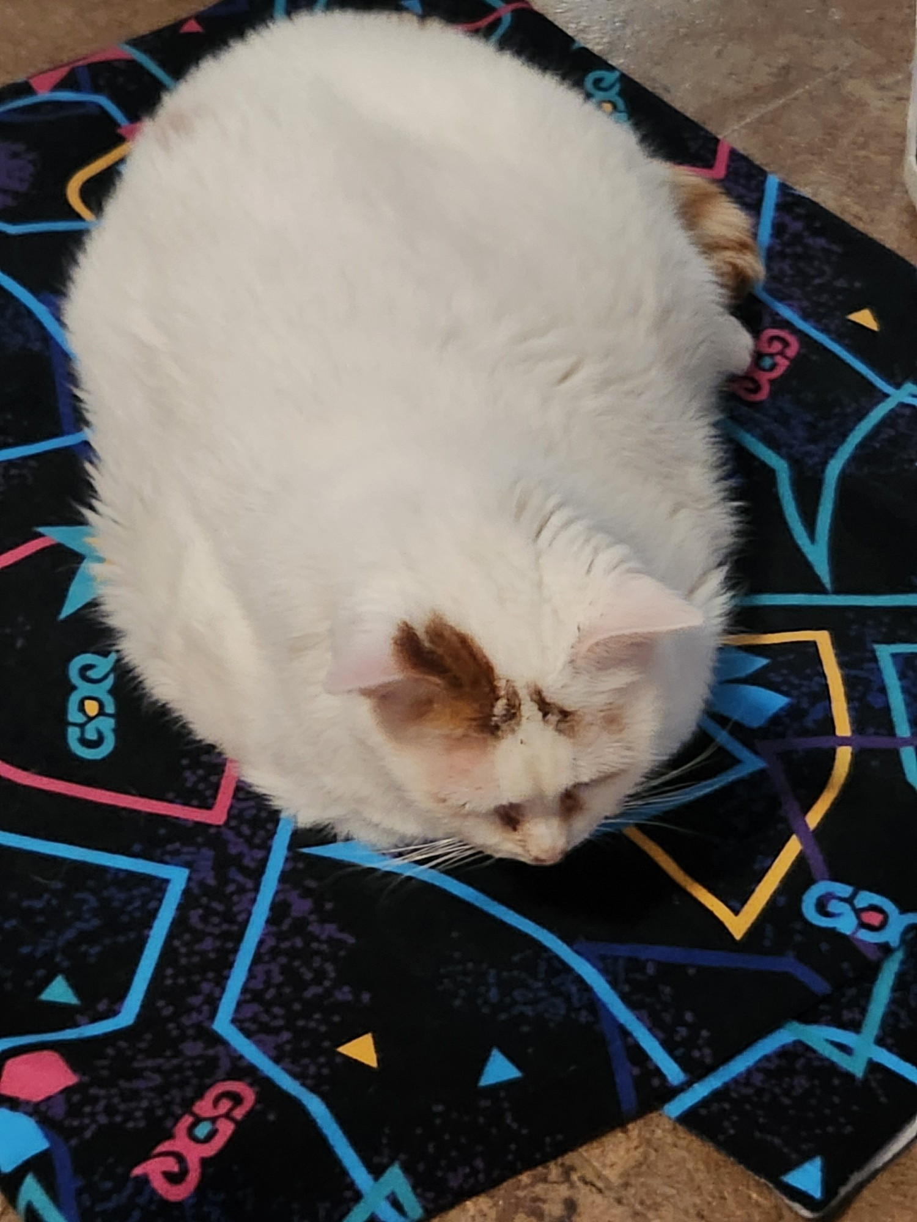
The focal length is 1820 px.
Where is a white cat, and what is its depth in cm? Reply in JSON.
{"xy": [414, 434], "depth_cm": 72.3}
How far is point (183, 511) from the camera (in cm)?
78.6
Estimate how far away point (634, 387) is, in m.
0.791
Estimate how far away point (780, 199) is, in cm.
102.9
